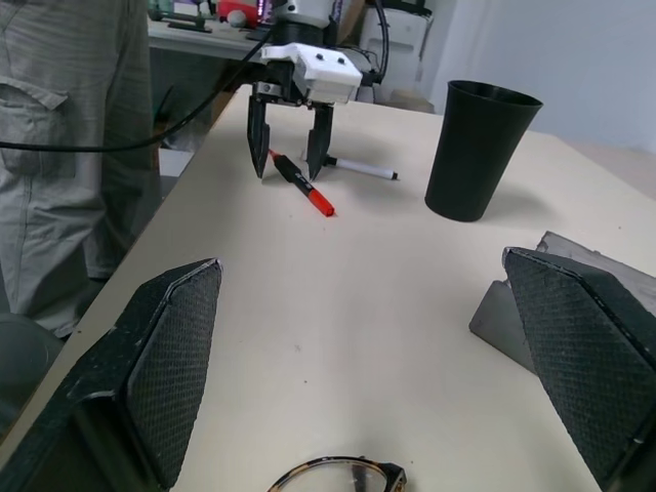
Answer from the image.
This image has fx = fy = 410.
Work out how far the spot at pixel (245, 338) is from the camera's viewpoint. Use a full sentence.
The spot at pixel (245, 338) is at a depth of 0.227m.
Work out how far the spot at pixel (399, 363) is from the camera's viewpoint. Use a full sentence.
The spot at pixel (399, 363) is at a depth of 0.228m.
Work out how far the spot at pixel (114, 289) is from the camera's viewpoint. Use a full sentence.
The spot at pixel (114, 289) is at a depth of 0.243m.
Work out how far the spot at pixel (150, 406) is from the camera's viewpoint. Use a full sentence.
The spot at pixel (150, 406) is at a depth of 0.062m.
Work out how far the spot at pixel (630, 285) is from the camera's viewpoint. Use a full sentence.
The spot at pixel (630, 285) is at a depth of 0.268m.
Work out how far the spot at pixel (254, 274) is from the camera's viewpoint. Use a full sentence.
The spot at pixel (254, 274) is at a depth of 0.275m.
